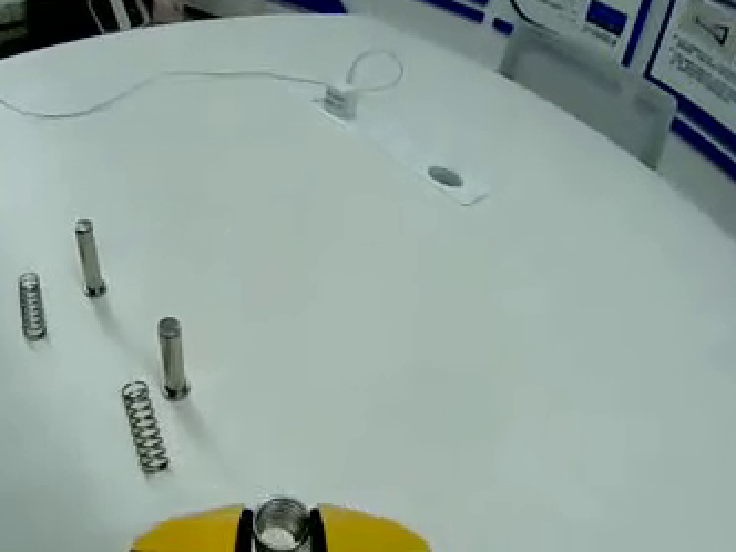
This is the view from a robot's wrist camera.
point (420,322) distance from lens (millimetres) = 339
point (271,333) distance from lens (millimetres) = 296
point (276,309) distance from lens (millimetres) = 313
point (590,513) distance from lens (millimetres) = 253
